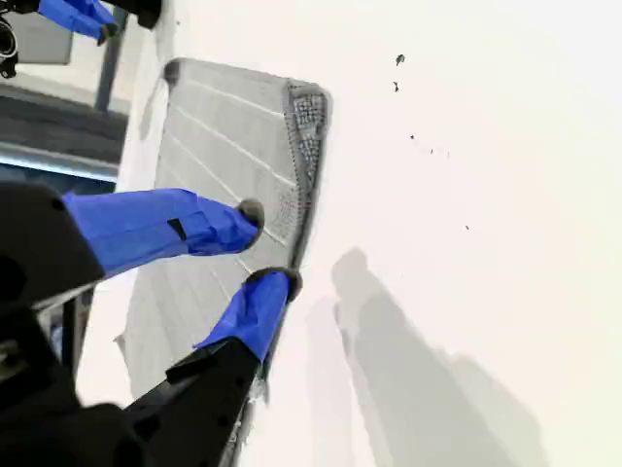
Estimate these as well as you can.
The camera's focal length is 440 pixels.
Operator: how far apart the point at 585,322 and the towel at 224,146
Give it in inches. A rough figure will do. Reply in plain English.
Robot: roughly 9 in
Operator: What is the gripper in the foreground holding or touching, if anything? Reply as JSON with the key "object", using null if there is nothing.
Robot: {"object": "grey striped cloth"}
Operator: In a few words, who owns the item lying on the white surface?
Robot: Can't tell from the photo.
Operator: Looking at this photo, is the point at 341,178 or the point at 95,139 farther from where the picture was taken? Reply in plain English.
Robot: It's the point at 95,139.
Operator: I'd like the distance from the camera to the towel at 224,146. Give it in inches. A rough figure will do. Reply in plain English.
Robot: 11 in or so.
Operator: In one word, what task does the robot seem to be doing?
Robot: Folding
